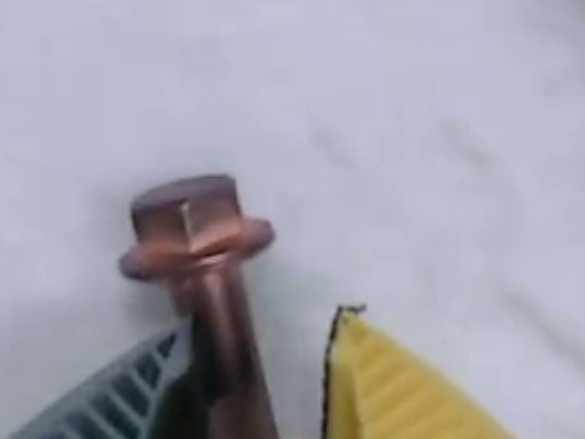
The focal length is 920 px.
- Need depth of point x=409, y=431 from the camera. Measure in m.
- I'd estimate 0.103 m.
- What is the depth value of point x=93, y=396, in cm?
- Approximately 11.0 cm.
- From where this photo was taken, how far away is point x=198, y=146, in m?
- The depth is 0.137 m.
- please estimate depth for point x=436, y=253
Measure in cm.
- It's about 13.7 cm away.
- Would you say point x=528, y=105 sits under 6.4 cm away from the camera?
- No.
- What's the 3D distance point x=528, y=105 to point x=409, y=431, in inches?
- roughly 2.1 in
